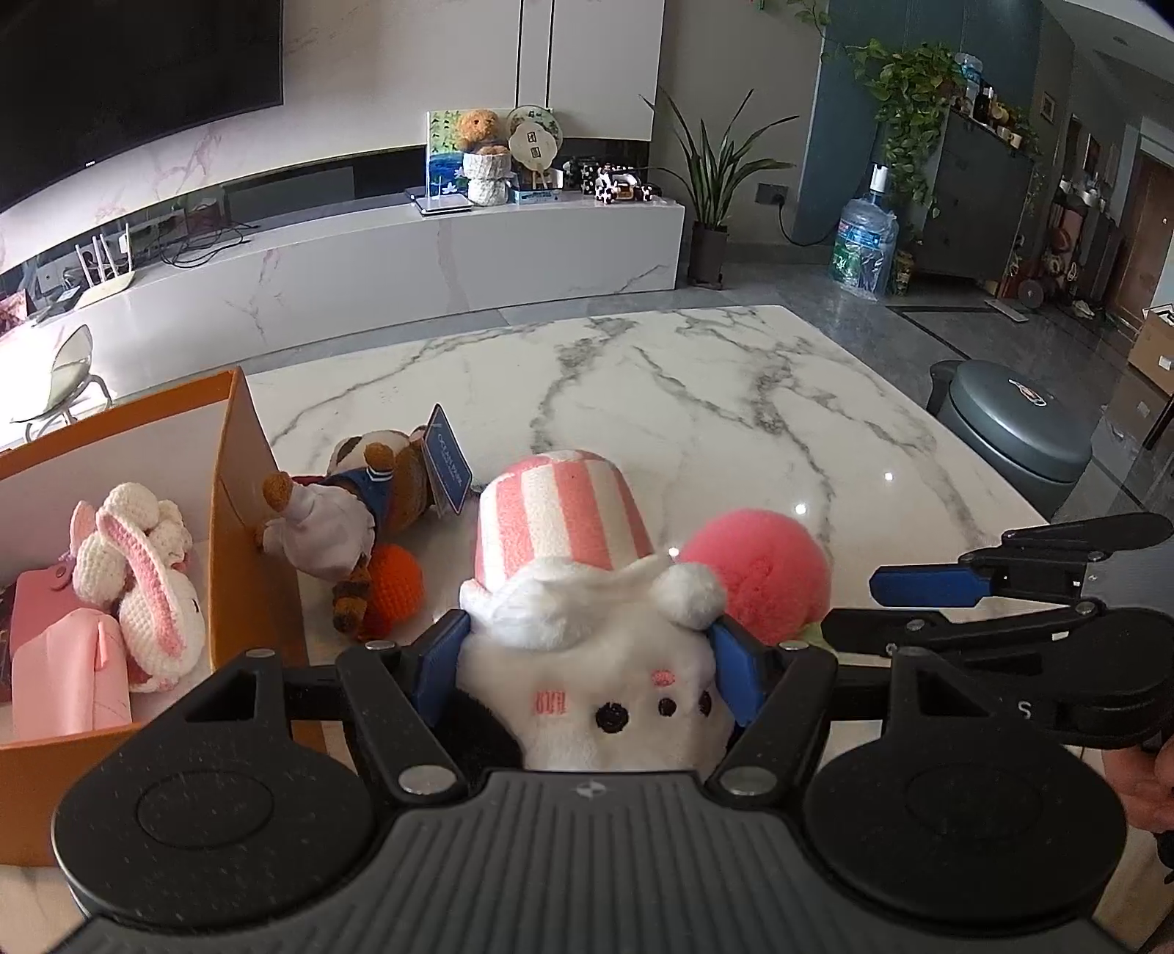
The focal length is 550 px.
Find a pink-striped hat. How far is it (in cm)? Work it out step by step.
Position in the image: (569, 505)
Endpoints: (478, 530), (634, 501)
Apparent span = sqrt((634 - 478)^2 + (530 - 501)^2) = 159 px
Real span: about 4.6 cm
Depth = focal length * real span / apparent span = 550 * 4.6 / 159 = 15.9 cm
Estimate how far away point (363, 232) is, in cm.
124.4
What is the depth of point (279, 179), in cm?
124.7
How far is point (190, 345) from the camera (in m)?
1.18
